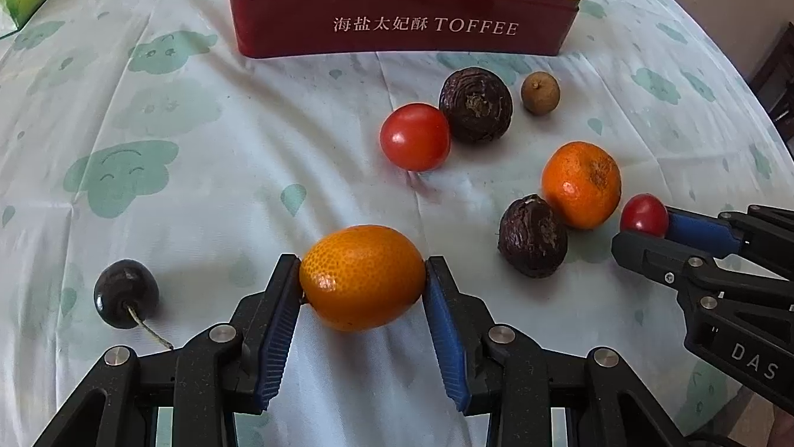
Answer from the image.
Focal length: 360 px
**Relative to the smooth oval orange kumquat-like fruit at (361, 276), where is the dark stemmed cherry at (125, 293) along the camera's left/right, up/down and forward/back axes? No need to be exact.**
9 centimetres left / 1 centimetre down / 0 centimetres forward

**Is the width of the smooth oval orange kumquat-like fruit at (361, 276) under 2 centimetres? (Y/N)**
N

